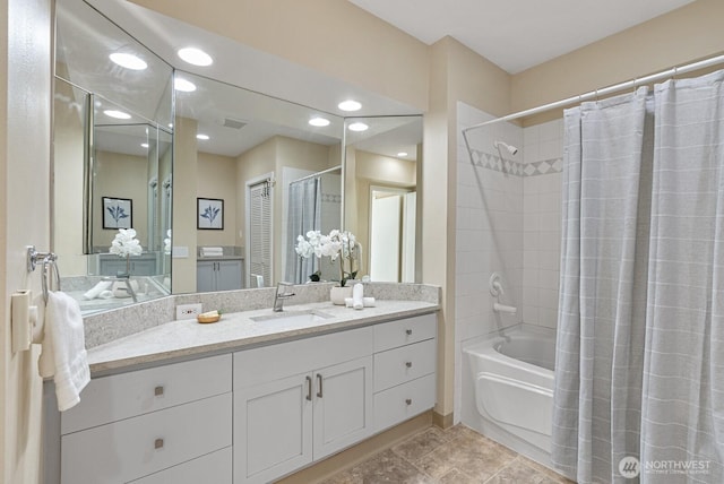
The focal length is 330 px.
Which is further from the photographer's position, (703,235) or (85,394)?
(703,235)

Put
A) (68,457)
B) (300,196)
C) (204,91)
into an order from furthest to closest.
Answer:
(300,196)
(204,91)
(68,457)

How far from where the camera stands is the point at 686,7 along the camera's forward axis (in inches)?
80.0

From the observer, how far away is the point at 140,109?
175 centimetres

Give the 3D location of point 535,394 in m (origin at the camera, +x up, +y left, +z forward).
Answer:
(-0.92, -1.05, 2.02)

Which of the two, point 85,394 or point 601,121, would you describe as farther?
point 601,121

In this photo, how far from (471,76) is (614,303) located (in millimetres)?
1835

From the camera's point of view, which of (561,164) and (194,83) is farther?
(561,164)

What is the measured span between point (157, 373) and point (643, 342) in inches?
85.8

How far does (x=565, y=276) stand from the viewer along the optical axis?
1841 mm

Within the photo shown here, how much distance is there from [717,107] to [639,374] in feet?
4.08

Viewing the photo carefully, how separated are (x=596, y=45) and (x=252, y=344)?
304 centimetres

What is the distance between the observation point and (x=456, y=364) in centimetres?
241

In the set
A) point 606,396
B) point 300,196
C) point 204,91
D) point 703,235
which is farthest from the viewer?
point 300,196

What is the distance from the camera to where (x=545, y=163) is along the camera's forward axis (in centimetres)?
293

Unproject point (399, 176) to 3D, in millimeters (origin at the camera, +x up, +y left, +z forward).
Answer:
(527, -307, 2709)

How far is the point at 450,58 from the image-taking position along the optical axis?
7.80 feet

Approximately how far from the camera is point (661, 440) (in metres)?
1.48

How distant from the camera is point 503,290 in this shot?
2.85 meters

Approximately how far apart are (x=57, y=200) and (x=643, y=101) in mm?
2645

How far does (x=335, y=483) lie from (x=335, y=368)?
0.62 m

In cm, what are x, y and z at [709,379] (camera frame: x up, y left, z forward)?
(-58, -146, 140)

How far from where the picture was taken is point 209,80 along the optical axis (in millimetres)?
2020
